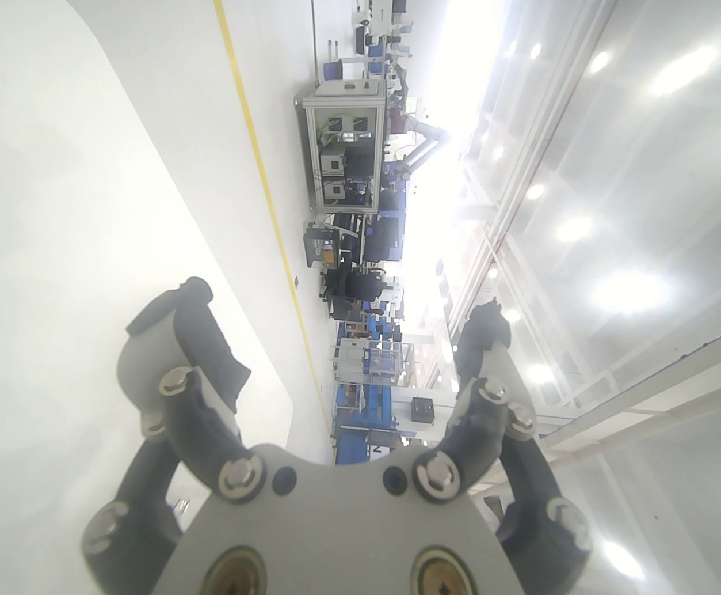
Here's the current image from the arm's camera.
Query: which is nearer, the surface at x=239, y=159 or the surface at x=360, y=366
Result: the surface at x=239, y=159
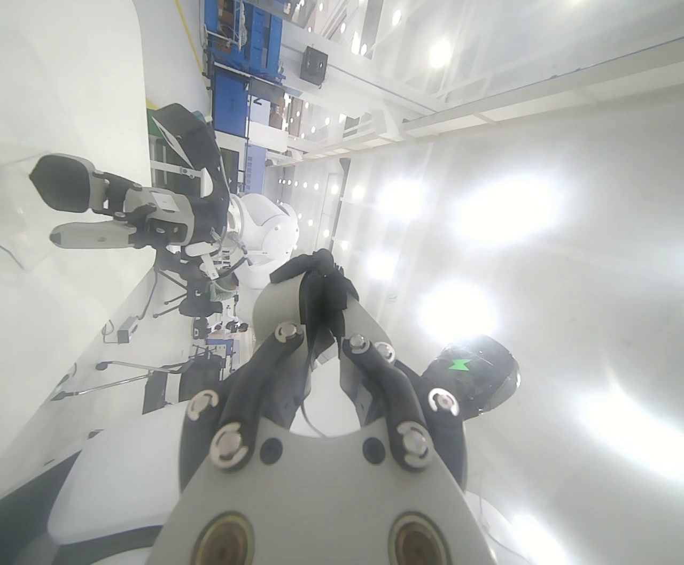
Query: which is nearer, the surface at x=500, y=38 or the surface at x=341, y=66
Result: the surface at x=500, y=38
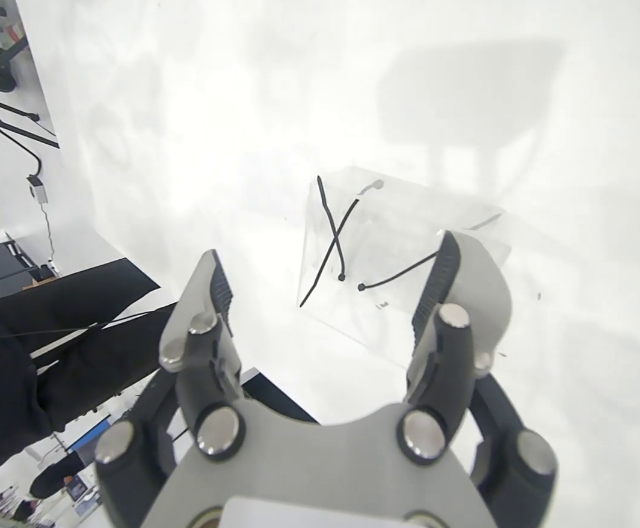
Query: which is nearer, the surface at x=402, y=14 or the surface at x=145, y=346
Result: the surface at x=402, y=14
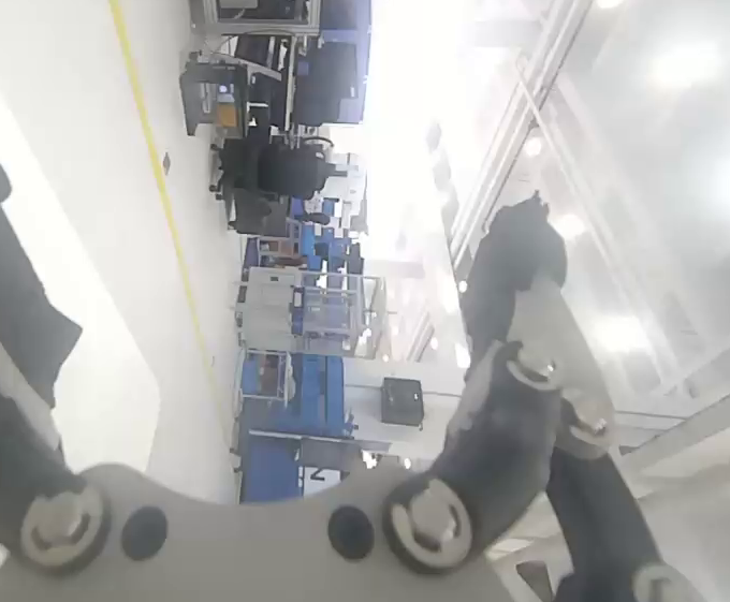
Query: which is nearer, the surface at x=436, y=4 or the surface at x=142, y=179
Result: the surface at x=142, y=179
